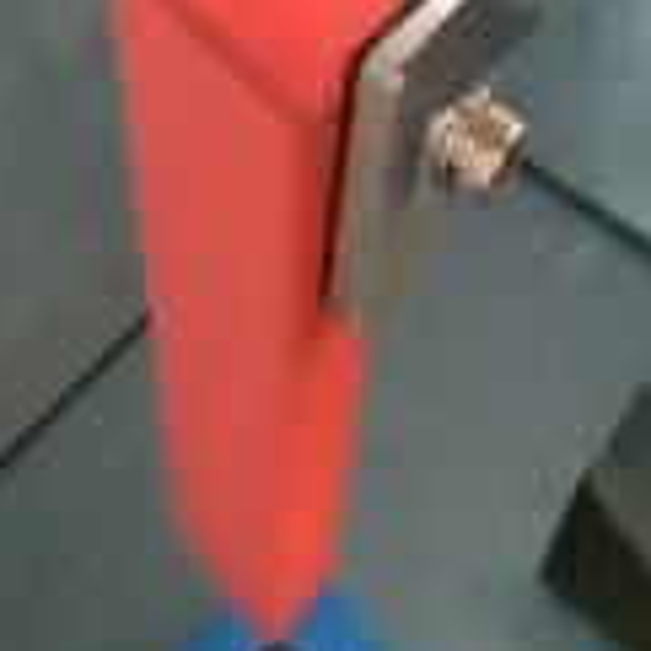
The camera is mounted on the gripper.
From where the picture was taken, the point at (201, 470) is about 7.8 inches away.
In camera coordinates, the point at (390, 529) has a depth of 18.5 inches.
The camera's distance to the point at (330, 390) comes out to 6.6 inches.
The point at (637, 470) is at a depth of 19.7 inches.
